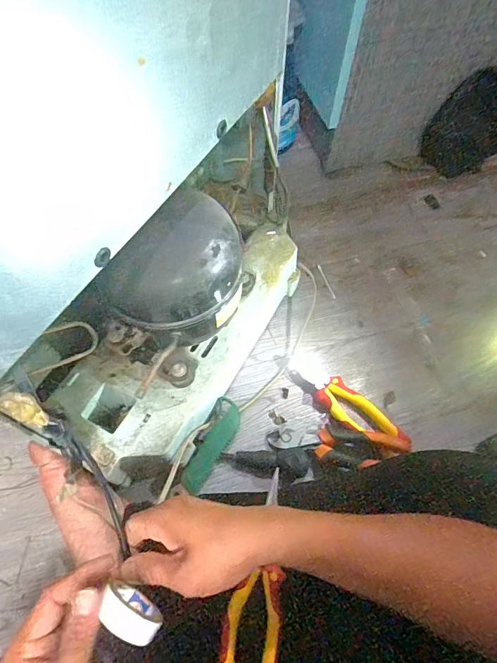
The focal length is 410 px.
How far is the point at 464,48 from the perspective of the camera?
62.5cm

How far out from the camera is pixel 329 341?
0.654 metres

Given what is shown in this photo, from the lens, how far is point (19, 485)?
1.783ft

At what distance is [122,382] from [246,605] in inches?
11.09

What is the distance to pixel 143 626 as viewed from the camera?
0.989 ft

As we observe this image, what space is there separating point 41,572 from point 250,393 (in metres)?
0.341

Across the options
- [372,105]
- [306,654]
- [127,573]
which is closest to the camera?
[127,573]

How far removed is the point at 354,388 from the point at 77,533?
406mm

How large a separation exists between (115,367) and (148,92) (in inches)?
13.49

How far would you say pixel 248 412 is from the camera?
1.914 feet

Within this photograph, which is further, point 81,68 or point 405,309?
point 405,309

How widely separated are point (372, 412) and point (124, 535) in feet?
1.180

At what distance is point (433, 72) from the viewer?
67.1 cm

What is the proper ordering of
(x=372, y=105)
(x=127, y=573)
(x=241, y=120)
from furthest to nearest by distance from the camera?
(x=372, y=105) > (x=241, y=120) > (x=127, y=573)

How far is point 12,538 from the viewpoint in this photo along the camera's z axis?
51.4cm

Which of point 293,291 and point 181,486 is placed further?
point 293,291

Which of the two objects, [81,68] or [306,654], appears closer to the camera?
[306,654]

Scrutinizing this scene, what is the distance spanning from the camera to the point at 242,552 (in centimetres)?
31.7

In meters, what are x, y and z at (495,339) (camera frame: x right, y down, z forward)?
(0.328, 0.011, 0.546)

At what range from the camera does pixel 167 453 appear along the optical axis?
1.579ft

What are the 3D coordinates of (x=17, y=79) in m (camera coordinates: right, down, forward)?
(-0.267, -0.290, 0.475)

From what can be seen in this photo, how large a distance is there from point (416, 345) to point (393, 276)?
125 mm

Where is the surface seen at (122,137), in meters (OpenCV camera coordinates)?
(-0.149, -0.231, 0.490)
